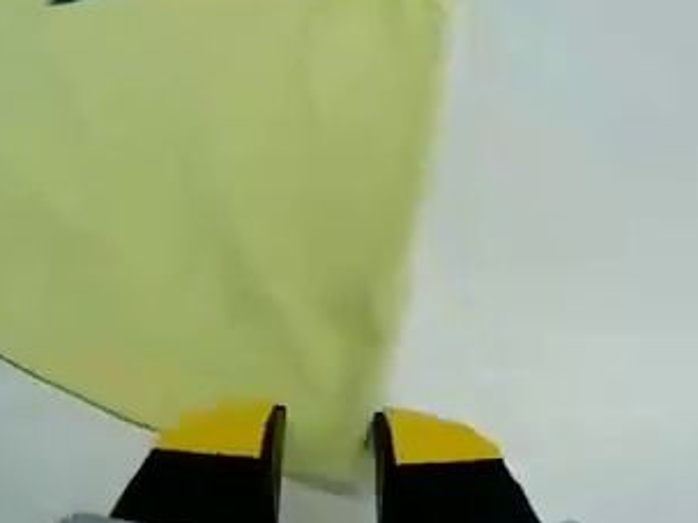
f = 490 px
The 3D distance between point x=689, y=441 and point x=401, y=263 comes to 11.0 cm.
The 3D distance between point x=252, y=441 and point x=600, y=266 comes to 11.7 cm.
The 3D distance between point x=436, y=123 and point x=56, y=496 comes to 18.4 cm.
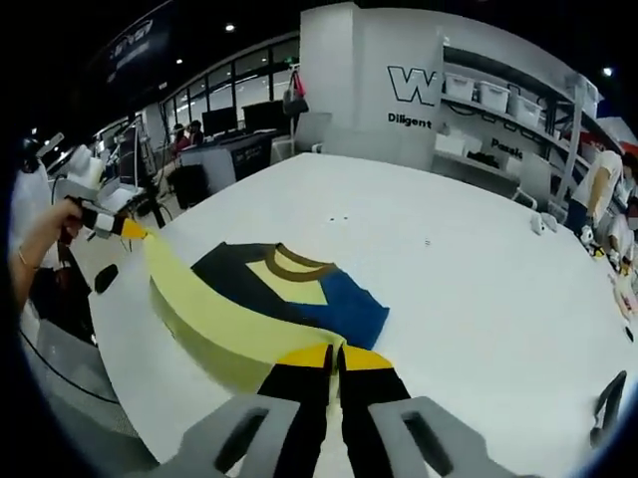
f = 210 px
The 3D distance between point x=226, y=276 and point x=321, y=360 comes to 31.6 cm.
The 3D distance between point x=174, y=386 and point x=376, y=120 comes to 276.6 cm.
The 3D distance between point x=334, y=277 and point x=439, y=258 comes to 22.1 cm.
